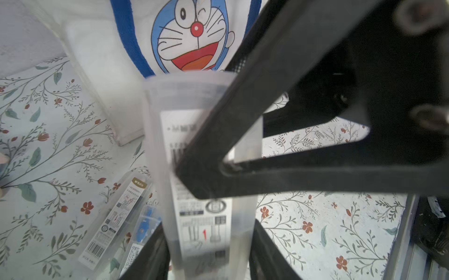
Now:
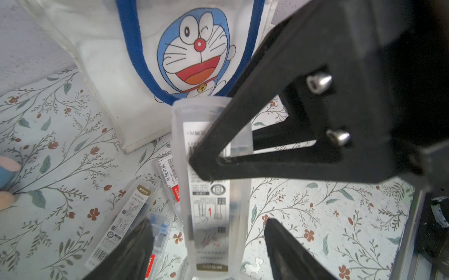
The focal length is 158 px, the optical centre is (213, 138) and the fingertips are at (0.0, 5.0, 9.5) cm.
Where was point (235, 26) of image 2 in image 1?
[234, 10]
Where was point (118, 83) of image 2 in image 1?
[110, 69]
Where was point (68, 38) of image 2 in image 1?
[51, 15]
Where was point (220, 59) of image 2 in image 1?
[218, 46]
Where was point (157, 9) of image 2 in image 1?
out of view
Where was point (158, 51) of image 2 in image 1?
[152, 35]
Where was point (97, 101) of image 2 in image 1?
[88, 90]
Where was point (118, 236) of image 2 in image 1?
[113, 230]
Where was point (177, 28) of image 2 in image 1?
[172, 9]
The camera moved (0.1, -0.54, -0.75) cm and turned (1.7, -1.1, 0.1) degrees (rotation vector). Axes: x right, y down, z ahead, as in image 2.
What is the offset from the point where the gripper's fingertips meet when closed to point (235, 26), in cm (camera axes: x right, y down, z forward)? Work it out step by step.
In image 1: (234, 10)
Lens distortion: small
Corrected for the turn = (234, 10) rotated by (-1.7, 1.1, -0.1) degrees = (236, 17)
Parallax in y = 17 − 26 = -9 px, too small to triangulate
Depth by eye ≈ 20.8 cm
Right of the camera ≈ 2.8 cm
Down from the camera ≈ -13.8 cm
From the fingertips = (right, down, depth) − fingertips = (2.8, -13.8, 20.8) − (0.0, 5.0, 9.5) = (2.8, -18.8, 11.3) cm
If I closed now, would that point be between the fingertips? no
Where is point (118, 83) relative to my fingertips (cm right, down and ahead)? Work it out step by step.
In image 1: (110, 69)
Lens distortion: small
Corrected for the turn = (110, 69) rotated by (-1.7, 1.1, -0.1) degrees = (115, 75)
Parallax in y = 75 − 83 = -8 px, too small to triangulate
Depth by eye ≈ 18.5 cm
Right of the camera ≈ -11.2 cm
Down from the camera ≈ -6.1 cm
From the fingertips = (right, down, depth) − fingertips = (-11.2, -6.1, 18.5) − (0.0, 5.0, 9.5) = (-11.2, -11.1, 9.0) cm
If I closed now, would that point be between the fingertips? no
